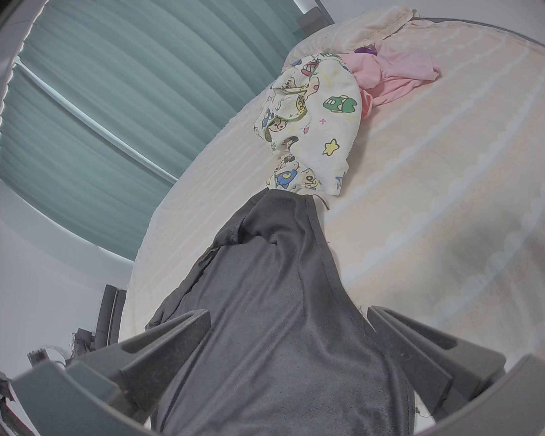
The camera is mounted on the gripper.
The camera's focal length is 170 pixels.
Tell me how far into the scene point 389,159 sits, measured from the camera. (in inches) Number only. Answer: 7.4
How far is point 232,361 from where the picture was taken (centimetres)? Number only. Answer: 18.7
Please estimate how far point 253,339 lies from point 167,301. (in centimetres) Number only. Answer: 32.4
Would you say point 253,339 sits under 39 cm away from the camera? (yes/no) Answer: yes
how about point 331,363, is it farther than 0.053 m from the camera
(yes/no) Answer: yes
